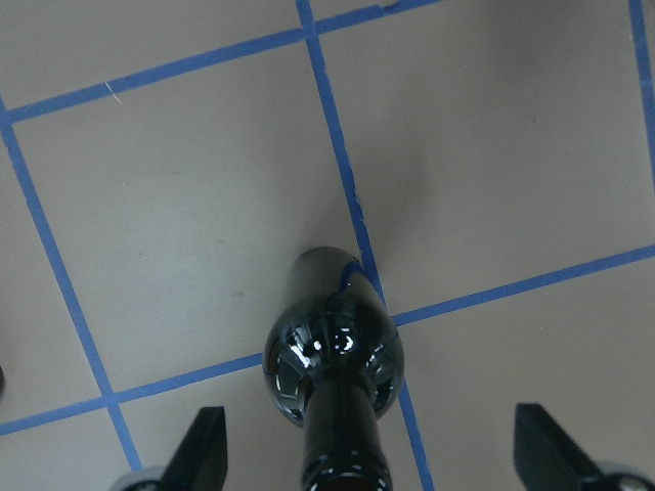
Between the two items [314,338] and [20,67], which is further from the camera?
[20,67]

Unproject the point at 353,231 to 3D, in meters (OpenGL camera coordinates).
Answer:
(0.017, 0.010, -0.374)

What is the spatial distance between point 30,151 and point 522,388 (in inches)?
17.24

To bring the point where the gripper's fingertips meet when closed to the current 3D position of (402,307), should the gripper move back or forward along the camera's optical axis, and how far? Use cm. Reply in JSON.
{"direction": "forward", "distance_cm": 22.7}

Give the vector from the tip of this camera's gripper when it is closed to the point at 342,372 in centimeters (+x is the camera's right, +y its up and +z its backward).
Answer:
(-0.7, 0.4, -4.2)

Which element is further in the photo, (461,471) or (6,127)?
(461,471)

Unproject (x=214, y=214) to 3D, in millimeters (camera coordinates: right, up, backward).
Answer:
(-91, 24, -367)

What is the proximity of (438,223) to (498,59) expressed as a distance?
0.129m

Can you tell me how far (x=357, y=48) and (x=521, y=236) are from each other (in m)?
0.194

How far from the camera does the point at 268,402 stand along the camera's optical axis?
401 mm

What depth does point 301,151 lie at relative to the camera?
14.16 inches

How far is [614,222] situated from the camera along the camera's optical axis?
1.244 ft

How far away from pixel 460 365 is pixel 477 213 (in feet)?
0.426

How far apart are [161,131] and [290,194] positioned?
106 mm

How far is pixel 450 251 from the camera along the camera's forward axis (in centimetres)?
37.9

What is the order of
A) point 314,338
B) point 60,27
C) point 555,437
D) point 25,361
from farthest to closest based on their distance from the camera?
1. point 25,361
2. point 60,27
3. point 314,338
4. point 555,437

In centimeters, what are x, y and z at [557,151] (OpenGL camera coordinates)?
(17.4, 7.2, -36.6)

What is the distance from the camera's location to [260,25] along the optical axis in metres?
0.341

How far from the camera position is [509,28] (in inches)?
13.66

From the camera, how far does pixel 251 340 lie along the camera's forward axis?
15.32 inches

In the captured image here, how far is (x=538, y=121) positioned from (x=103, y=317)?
0.375m

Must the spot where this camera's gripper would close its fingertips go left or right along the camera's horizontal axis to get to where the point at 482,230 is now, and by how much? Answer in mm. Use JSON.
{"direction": "right", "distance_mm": 108}

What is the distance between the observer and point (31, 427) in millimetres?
398

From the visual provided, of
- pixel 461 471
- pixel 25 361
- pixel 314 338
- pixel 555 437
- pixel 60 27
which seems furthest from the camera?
pixel 461 471

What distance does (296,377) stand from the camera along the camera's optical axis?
0.213 meters

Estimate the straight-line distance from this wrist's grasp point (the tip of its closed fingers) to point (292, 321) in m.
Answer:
0.078

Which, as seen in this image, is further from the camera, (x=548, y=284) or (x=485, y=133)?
(x=548, y=284)
